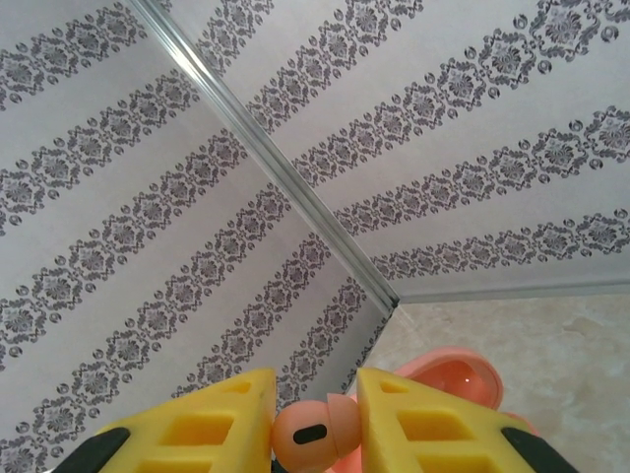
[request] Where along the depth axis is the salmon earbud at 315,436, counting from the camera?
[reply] 8.1 centimeters
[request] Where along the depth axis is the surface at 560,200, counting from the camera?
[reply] 51.2 centimeters
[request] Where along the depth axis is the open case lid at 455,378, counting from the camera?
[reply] 10.7 centimeters
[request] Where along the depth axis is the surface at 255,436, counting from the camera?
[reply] 6.7 centimeters
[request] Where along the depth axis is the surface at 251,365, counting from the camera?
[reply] 70.0 centimeters
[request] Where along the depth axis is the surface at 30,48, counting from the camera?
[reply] 58.0 centimeters
